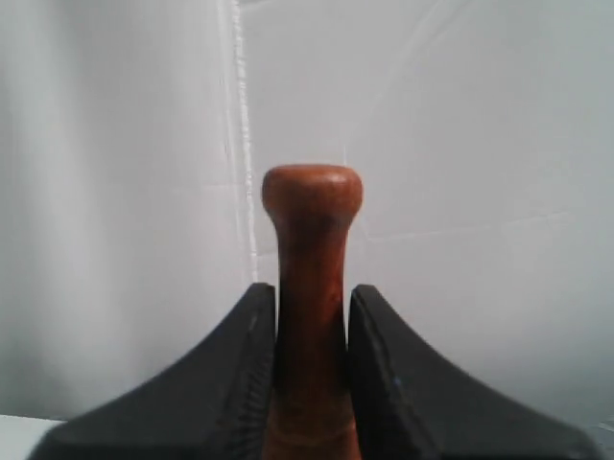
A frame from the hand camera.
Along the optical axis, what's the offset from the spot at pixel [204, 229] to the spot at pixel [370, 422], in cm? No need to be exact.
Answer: around -41 cm
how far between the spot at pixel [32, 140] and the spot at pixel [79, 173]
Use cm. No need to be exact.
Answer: around 6 cm
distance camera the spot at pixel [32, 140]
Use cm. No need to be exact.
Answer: around 50 cm
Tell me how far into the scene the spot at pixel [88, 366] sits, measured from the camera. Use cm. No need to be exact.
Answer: around 56 cm
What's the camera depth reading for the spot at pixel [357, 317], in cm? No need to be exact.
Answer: around 10 cm
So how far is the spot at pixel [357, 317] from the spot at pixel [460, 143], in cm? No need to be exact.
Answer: around 38 cm
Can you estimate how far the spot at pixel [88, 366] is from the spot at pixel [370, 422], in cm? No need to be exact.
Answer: around 56 cm
